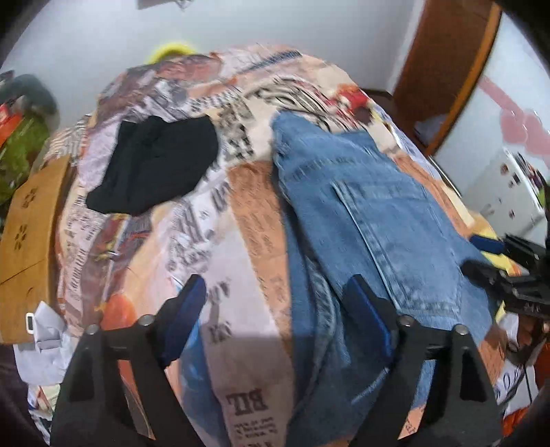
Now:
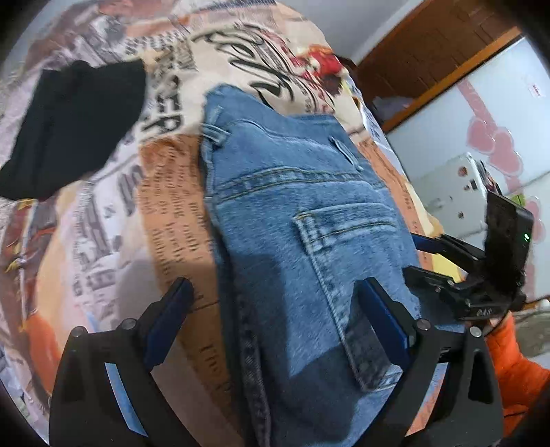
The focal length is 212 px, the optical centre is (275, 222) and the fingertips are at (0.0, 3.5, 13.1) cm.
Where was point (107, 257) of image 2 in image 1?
[200, 244]
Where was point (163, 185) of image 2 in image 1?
[246, 192]
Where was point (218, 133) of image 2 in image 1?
[284, 148]
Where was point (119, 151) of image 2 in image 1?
[209, 174]
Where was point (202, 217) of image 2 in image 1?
[276, 207]
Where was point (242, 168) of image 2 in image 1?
[298, 163]
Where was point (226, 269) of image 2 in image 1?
[292, 231]
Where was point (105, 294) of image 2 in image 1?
[196, 267]
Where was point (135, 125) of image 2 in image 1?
[218, 158]
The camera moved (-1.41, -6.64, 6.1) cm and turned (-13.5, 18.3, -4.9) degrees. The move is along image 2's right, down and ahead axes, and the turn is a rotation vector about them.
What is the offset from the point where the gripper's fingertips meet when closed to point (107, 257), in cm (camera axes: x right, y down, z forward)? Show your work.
In image 1: (200, 244)
Lens distortion: too large to triangulate
Depth ≈ 13.5 cm
Right of the camera ≈ -14.2 cm
Down from the camera ≈ 3.0 cm
From the fingertips = (right, down, depth) − fingertips = (-14.2, 3.0, 13.5) − (0.0, 3.5, 13.1) = (-14.2, -0.5, 0.4) cm
Between the fingers? no
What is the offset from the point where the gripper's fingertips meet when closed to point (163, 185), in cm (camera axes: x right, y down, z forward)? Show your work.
In image 1: (246, 192)
Lens distortion: too large to triangulate
Depth ≈ 14.9 cm
Right of the camera ≈ -8.9 cm
Down from the camera ≈ -2.9 cm
From the fingertips = (right, down, depth) − fingertips = (-8.9, -2.9, 14.9) − (0.0, 3.5, 13.1) = (-8.9, -6.4, 1.8) cm
Between the fingers? no
